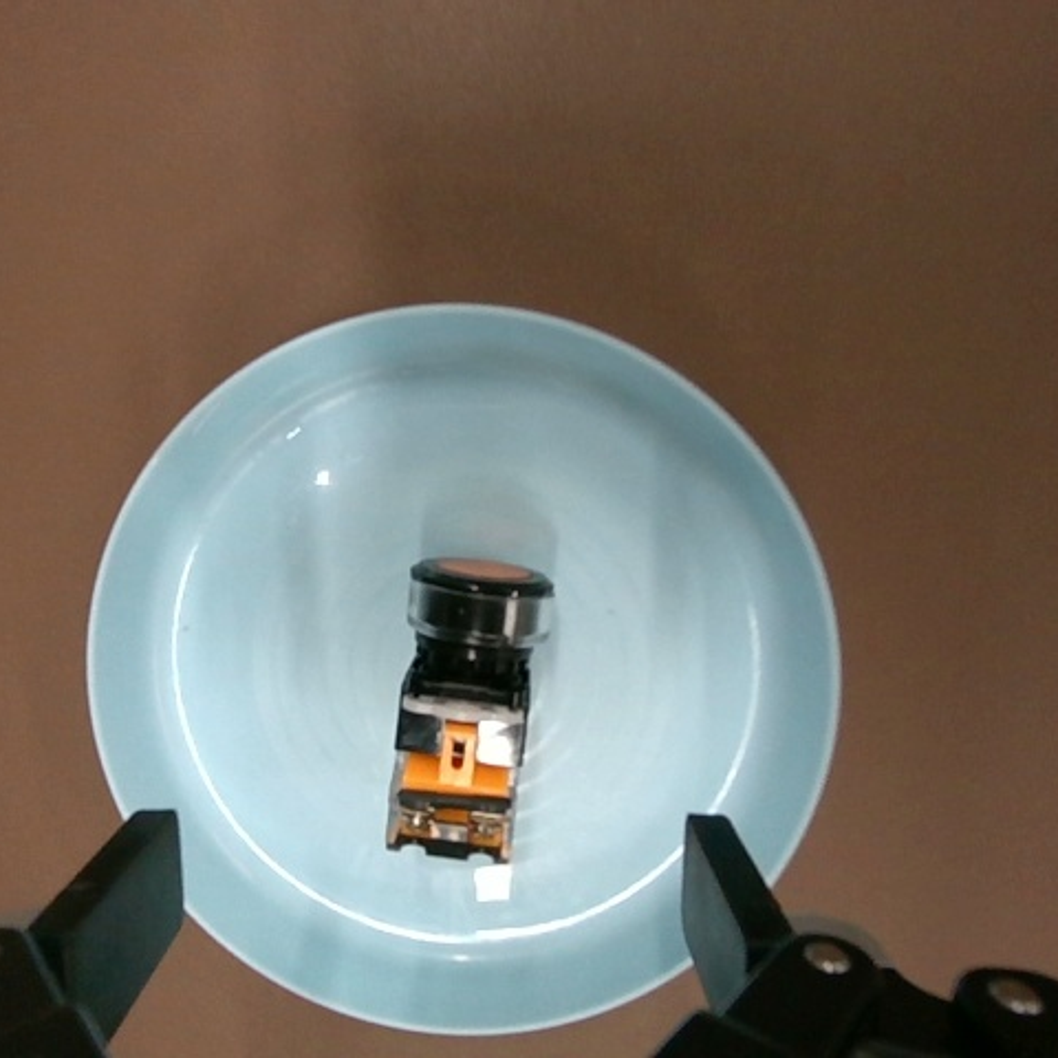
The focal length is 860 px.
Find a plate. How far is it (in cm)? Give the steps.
Location: (219, 554)
Edge pixels: (199, 923), (721, 413)
Apparent size = √((721 - 199)² + (923 - 413)²) = 730 px
Real size ≈ 18.4 cm
Depth = focal length × real size / apparent size = 860 × 18.4 / 730 = 21.7 cm
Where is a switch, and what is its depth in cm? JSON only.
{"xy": [470, 706], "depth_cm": 19.5}
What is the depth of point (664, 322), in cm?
21.6
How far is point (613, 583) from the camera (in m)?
0.220
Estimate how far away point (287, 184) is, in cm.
21.6
